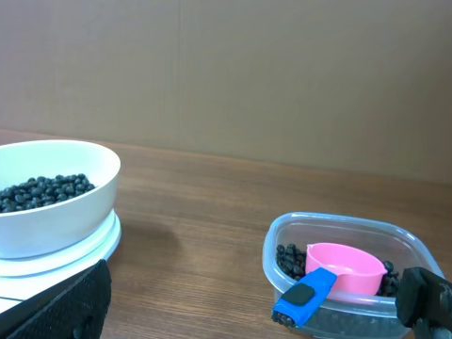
Input: In this wrist-cam shot, is the bowl @ [33, 232] on the left or the right side of the fingers?
Output: left
Input: Along the gripper's pointing direction, how far is the fingertip plane from the bowl @ [33, 232]? Answer in millimetres. Number only.
Output: 141
